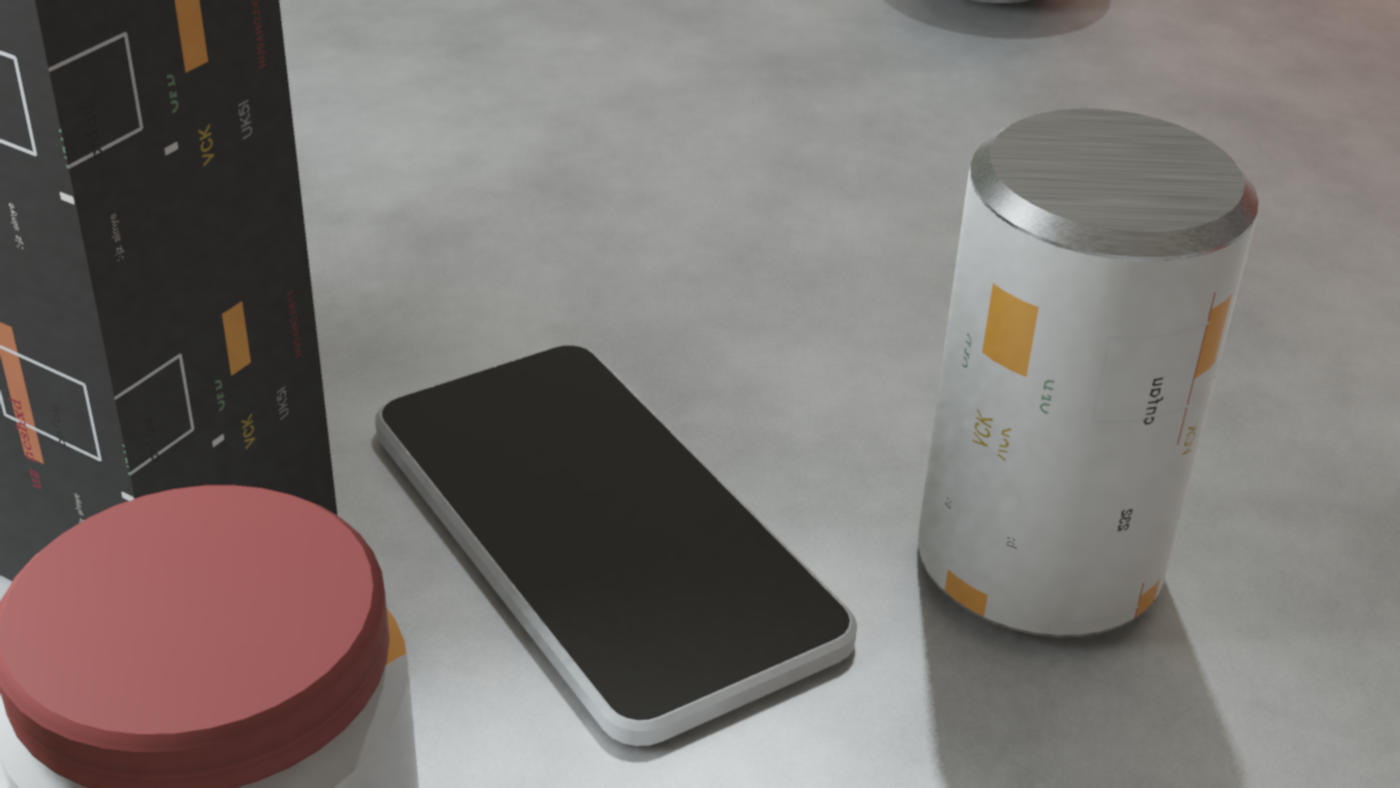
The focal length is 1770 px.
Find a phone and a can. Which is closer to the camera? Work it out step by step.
Phone: pixel (614, 543), depth ≈ 46.9 cm
Can: pixel (1079, 365), depth ≈ 40.3 cm
Compare the depths: 40.3 < 46.9
Closer to the camera: can
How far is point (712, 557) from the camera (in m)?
0.466
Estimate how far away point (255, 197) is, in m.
0.408
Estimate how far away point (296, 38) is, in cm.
72.6
